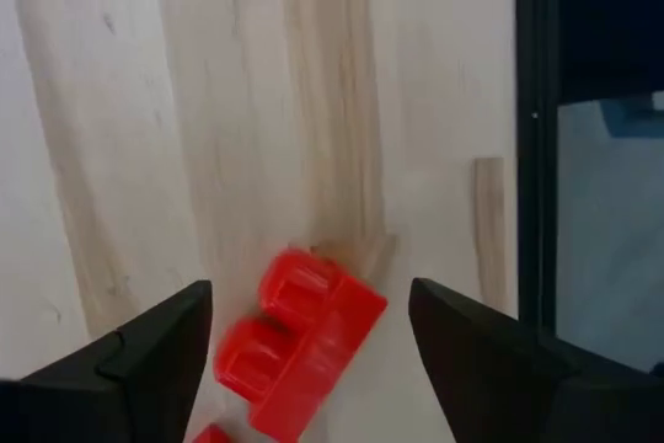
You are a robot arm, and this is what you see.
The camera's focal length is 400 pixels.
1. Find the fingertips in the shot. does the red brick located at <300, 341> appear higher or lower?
The red brick located at <300, 341> is lower in the shot.
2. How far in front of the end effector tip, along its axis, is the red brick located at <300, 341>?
It's 19 millimetres.
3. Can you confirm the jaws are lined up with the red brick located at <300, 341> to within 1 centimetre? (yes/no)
No.
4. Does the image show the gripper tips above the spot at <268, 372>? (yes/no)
Yes.
